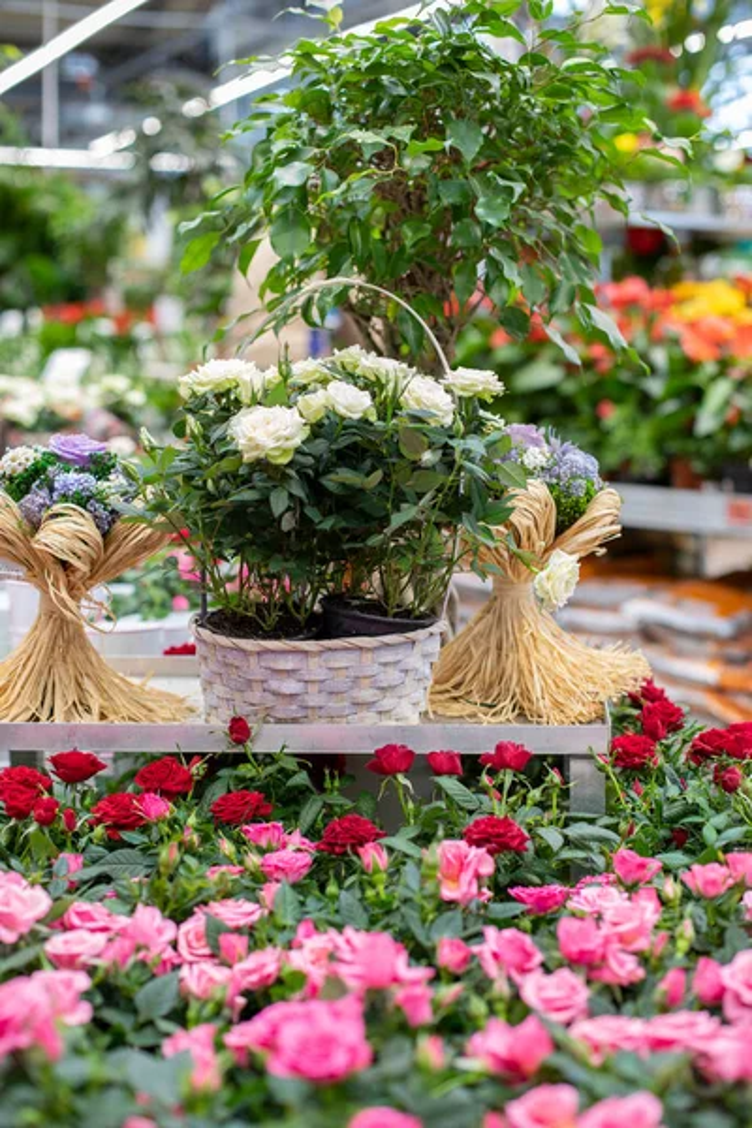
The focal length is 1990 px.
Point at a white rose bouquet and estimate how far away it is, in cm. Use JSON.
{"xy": [329, 485], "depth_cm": 184.0}
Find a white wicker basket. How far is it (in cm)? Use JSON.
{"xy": [318, 677], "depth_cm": 187.9}
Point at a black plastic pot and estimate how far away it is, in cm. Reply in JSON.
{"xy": [363, 619], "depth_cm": 190.6}
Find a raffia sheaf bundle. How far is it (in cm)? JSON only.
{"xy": [531, 636], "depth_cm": 202.1}
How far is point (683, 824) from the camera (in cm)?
189.2
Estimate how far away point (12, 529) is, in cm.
192.8
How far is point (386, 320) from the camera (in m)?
2.26
